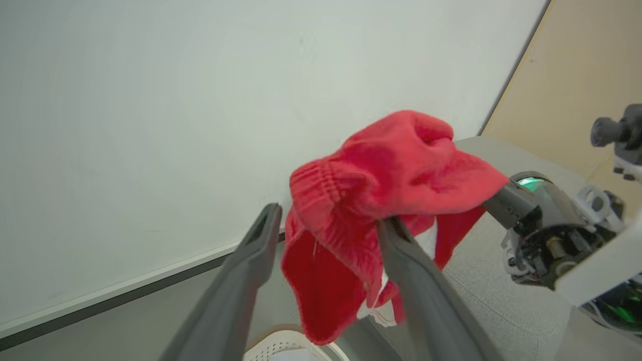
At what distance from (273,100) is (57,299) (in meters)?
0.602

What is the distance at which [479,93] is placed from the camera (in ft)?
3.997

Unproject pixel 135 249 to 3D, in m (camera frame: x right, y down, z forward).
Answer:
(-0.400, 0.125, 0.515)

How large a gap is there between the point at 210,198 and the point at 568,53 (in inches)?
60.55

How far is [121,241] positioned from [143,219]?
62 mm

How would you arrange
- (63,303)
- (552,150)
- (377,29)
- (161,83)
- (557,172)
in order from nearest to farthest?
1. (161,83)
2. (63,303)
3. (377,29)
4. (557,172)
5. (552,150)

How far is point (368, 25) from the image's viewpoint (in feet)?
1.954

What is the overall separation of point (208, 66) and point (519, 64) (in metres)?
1.450

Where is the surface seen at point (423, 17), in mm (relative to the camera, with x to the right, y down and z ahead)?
(299, -512, 690)

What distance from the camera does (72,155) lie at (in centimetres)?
36.5

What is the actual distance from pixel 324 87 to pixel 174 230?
1.631ft

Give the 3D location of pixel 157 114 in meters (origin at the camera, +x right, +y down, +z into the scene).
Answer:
(-0.282, -0.136, 0.414)

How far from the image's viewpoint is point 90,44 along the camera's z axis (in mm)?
317

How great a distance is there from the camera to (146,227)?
505 mm

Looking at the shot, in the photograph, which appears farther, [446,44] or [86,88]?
[446,44]

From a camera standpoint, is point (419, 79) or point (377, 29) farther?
point (419, 79)

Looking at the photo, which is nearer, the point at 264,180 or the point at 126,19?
the point at 126,19

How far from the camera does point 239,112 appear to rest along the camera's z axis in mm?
507

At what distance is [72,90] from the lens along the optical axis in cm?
32.8

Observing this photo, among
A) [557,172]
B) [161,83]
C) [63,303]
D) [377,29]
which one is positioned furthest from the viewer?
[557,172]

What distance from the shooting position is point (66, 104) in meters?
0.332

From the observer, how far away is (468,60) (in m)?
0.968

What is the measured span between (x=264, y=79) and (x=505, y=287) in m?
0.595
